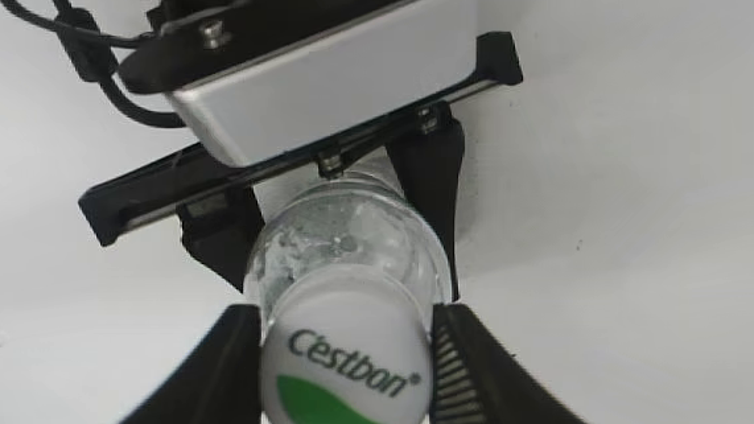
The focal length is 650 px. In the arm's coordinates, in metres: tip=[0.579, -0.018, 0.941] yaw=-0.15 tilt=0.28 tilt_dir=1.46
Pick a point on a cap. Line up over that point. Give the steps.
Cap: pixel (341, 381)
Spot straight below the gripper: (348, 353)
Offset right in the picture: about -0.001 m
Offset up in the picture: about 0.001 m
Picture right, in the arm's axes = (cos(yaw), sin(yaw)) = (cos(-0.15), sin(-0.15)) = (0.989, -0.149)
Picture up, in the arm's axes = (-sin(yaw), cos(yaw)) = (0.149, 0.989)
Move = offset right * picture right + offset up * picture up = -0.001 * (0.989, -0.149) + 0.001 * (0.149, 0.989) = (-0.001, 0.001) m
New position = tip + move = (0.579, -0.018) + (-0.001, 0.001) = (0.578, -0.017) m
Distance to move = sqrt((-0.001)^2 + 0.001^2) = 0.001 m
Already lined up (within 0.02 m)? 0.001 < 0.02, so yes
